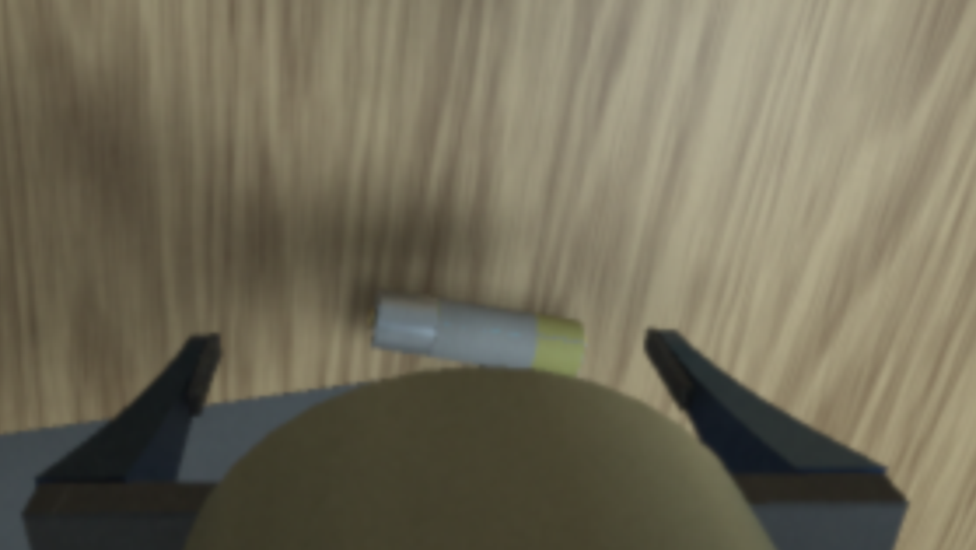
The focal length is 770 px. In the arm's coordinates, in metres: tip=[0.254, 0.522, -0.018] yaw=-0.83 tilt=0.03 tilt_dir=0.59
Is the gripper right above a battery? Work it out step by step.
Battery: pixel (474, 334)
Spot straight below the gripper: (418, 247)
Gap right in the picture ≈ 0.012 m
Gap up in the picture ≈ -0.016 m
Picture right, in the arm's axes = (cos(yaw), sin(yaw)) = (cos(-0.83), sin(-0.83)) = (0.675, -0.738)
Picture up, in the arm's axes = (-sin(yaw), cos(yaw)) = (0.738, 0.675)
Move = gap right × picture right + gap up × picture up = 0.012 × (0.675, -0.738) + (-0.016) × (0.738, 0.675) = (-0.004, -0.020) m
Goal = tip + move = (0.254, 0.522) + (-0.004, -0.020) = (0.250, 0.502) m
Distance to move = √((-0.004)² + (-0.020)²) = 0.02040 m
Lined up (within 0.02 m)? 0.02040 ≥ 0.02, so no
